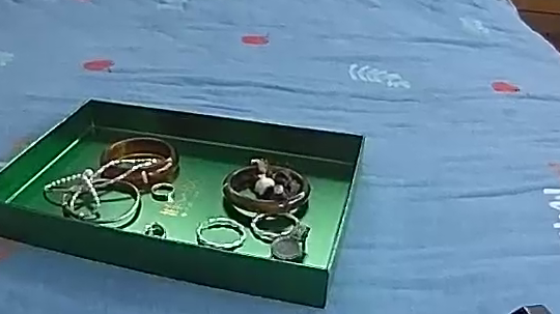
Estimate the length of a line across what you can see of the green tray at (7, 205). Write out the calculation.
Actual span ≈ 30.5 cm
Opposite edges: (14, 158), (343, 222)
Apparent span = √((343 - 14)² + (222 - 158)²) = 335 px
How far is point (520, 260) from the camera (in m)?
0.474
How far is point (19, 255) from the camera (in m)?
0.486
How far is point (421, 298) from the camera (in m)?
0.441
